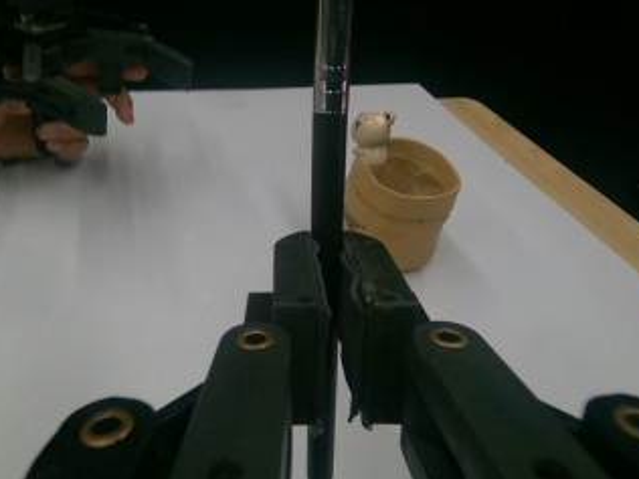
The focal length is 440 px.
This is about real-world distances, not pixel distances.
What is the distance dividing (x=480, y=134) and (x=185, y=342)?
1.527 ft

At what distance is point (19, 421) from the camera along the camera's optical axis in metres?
0.213

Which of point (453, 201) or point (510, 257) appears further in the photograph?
point (510, 257)

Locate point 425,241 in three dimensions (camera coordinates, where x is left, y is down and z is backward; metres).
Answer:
(-0.074, 0.001, -0.313)

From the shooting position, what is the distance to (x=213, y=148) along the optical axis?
430mm

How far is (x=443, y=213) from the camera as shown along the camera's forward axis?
11.78 inches

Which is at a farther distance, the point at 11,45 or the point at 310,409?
the point at 11,45

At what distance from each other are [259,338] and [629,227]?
0.508 m

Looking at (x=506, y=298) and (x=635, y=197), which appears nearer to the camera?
(x=506, y=298)

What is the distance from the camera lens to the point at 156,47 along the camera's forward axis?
0.326 m

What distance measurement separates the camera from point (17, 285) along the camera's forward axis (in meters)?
0.273

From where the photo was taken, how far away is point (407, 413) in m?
0.076

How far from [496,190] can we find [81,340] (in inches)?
15.26

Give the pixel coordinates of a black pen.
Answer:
[326, 150]

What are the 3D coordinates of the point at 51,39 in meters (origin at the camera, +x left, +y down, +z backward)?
(0.183, -0.137, -0.287)

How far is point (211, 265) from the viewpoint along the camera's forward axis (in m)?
0.314

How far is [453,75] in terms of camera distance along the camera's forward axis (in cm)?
136.8

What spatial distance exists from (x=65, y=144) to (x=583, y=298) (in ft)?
1.397
